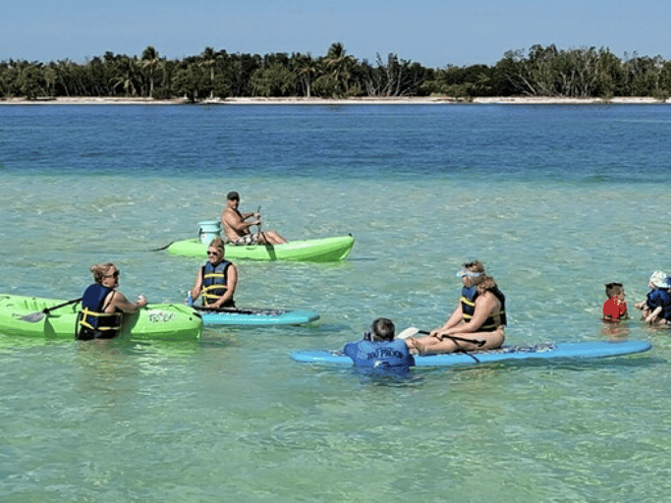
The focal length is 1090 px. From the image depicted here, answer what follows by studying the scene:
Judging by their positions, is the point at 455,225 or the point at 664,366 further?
the point at 455,225

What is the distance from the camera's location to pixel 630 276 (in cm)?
1988

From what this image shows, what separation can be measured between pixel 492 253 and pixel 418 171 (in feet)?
79.9

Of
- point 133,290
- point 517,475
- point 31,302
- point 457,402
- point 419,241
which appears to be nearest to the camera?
point 517,475

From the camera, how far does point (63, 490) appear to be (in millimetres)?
9699

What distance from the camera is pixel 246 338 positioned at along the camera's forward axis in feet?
48.8

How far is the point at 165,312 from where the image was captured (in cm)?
1408

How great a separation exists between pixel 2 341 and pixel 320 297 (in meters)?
5.55

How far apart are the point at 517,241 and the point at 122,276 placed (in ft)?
29.8

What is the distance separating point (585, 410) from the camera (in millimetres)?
11784

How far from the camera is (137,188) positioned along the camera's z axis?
3909cm

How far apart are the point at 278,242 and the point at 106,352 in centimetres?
772

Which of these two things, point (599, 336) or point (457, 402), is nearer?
point (457, 402)

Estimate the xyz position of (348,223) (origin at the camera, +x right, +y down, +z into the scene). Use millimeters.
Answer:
(336, -736, 28623)

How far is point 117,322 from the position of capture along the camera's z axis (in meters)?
13.8

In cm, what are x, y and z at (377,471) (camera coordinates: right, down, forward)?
(39, 204, 1014)

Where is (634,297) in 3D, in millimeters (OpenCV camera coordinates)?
(4987, 763, 18150)

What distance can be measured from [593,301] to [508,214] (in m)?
12.5

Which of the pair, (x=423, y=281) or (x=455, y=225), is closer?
(x=423, y=281)

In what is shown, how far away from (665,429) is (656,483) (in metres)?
1.51

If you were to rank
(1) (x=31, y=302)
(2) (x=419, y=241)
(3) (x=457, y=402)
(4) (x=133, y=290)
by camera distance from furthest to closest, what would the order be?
(2) (x=419, y=241)
(4) (x=133, y=290)
(1) (x=31, y=302)
(3) (x=457, y=402)

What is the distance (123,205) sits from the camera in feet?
108

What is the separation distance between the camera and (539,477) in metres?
9.93
